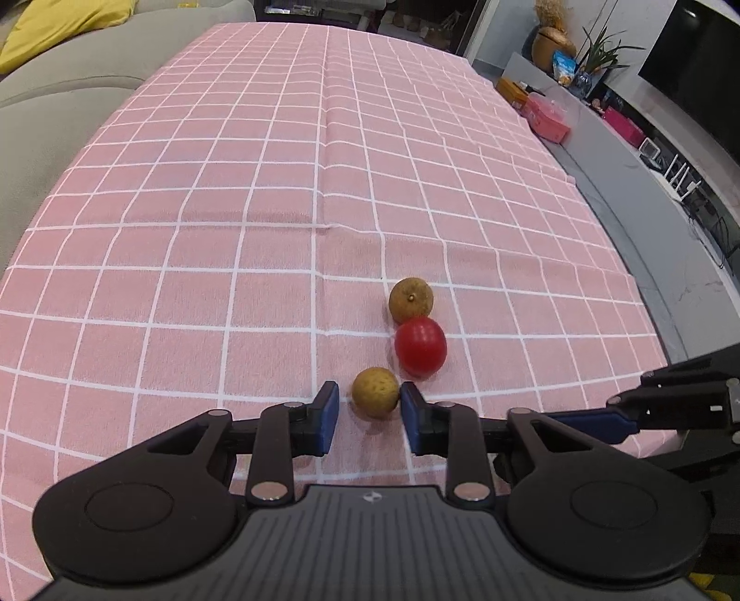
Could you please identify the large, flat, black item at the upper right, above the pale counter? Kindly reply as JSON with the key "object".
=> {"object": "television"}
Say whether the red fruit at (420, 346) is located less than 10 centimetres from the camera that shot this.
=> No.
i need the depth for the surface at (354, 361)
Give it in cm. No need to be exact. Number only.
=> 18
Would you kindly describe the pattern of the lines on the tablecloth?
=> The tablecloth has a grid pattern of white lines.
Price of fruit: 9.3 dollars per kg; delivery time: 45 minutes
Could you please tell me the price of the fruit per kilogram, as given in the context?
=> The price of the fruit is 9.3 dollars per kg.
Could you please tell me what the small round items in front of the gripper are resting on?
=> They are resting on a table covered with a pink cloth.
